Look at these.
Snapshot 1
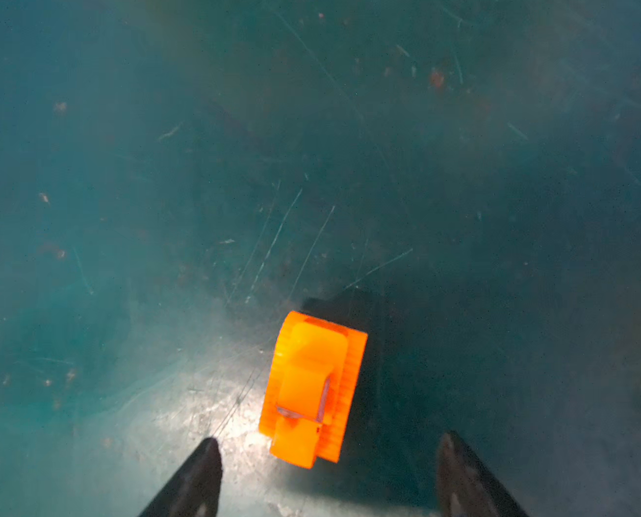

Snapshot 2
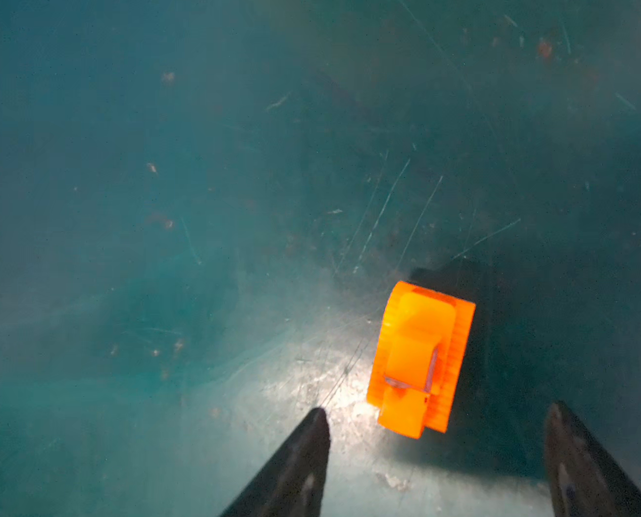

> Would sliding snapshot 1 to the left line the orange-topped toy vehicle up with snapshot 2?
no
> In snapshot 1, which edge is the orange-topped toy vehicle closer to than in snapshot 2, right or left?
left
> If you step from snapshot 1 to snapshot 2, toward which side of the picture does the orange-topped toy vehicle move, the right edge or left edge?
right edge
